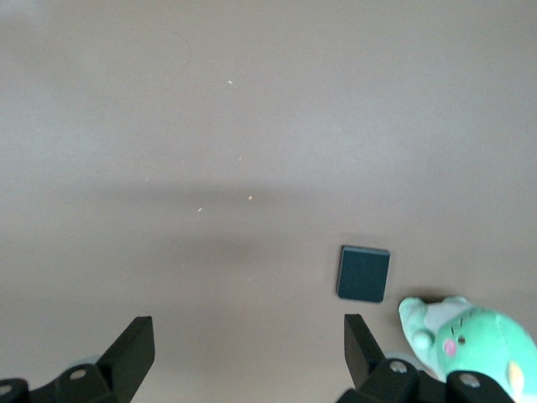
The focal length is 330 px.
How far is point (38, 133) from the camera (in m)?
0.52
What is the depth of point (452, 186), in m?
0.48
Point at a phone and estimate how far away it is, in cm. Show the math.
Position in the image: (362, 274)
Edge pixels: (359, 300), (365, 248)
Apparent size = sqrt((365 - 359)^2 + (300 - 248)^2) = 52 px
Actual size ≈ 8.4 cm
Distance from the camera = focal length * actual size / apparent size = 330 * 8.4 / 52 = 53.3 cm
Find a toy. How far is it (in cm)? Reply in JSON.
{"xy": [470, 340], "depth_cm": 35.1}
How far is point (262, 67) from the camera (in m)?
0.48
